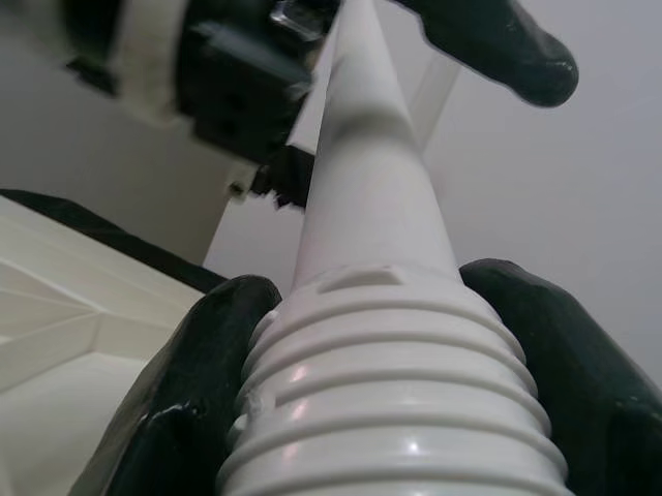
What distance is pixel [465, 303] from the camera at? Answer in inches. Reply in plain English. The range from the camera to pixel [465, 303] is 2.4 inches.
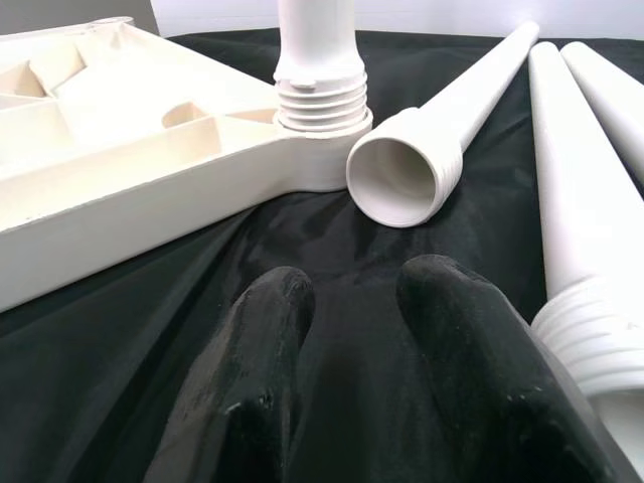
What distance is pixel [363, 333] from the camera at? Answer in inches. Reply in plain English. The range from the camera to pixel [363, 333] is 5.7 inches.
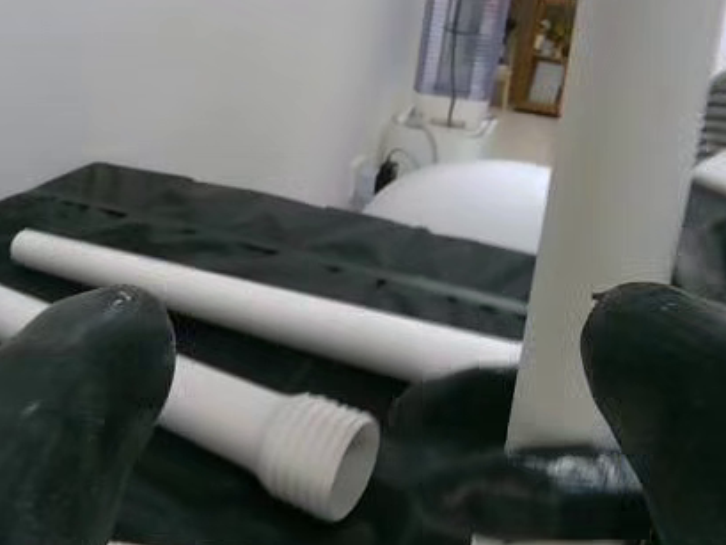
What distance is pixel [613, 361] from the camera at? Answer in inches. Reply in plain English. The range from the camera to pixel [613, 361] is 3.7 inches.
